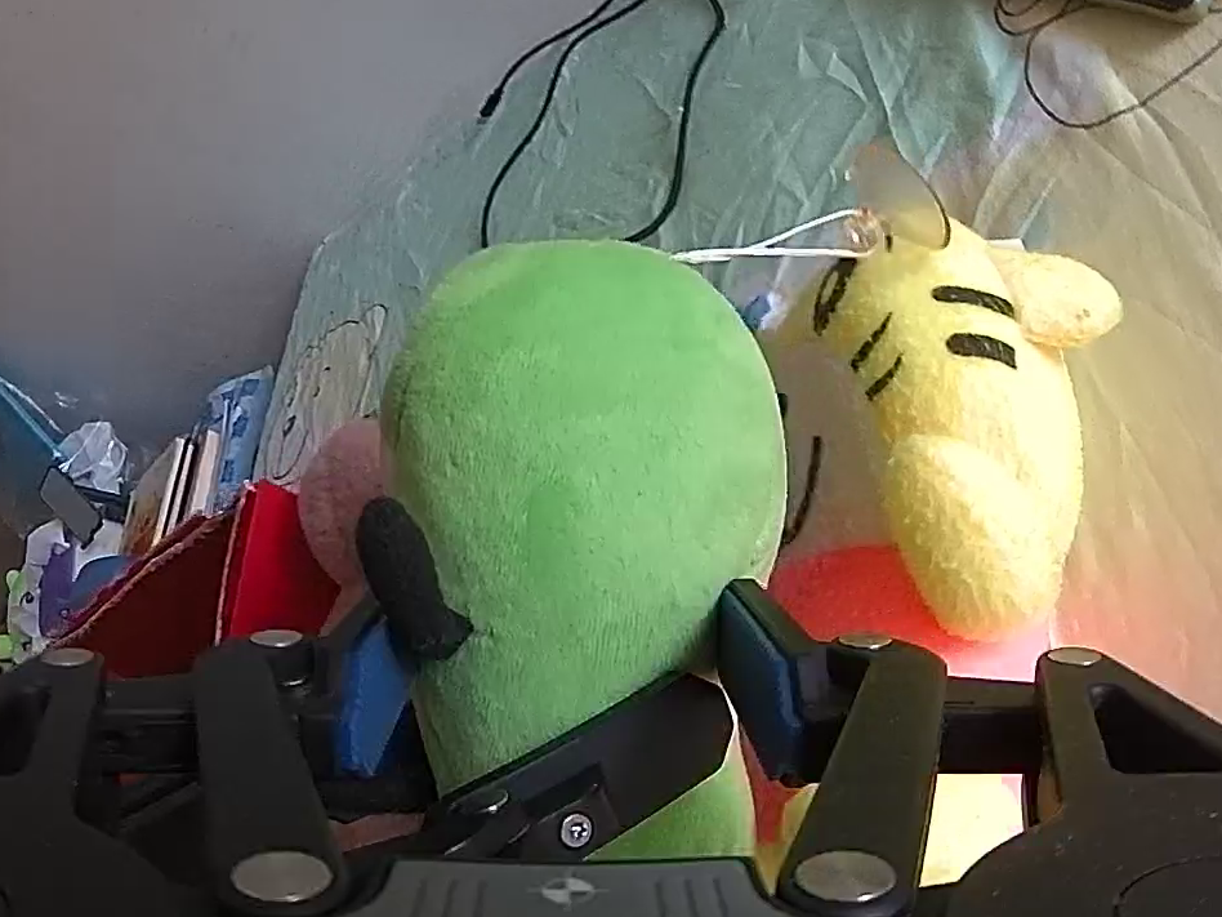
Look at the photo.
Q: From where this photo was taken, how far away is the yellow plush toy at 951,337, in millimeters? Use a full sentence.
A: The yellow plush toy at 951,337 lies at roughly 187 millimeters from the camera.
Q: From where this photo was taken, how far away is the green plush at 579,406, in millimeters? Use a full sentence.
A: The green plush at 579,406 lies at roughly 130 millimeters from the camera.
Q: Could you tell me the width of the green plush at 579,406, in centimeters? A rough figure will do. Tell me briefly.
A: The green plush at 579,406 measures 5 centimeters across.
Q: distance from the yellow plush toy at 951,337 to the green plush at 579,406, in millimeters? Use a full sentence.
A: Taking depth into account, the yellow plush toy at 951,337 and the green plush at 579,406 are 96 millimeters apart.
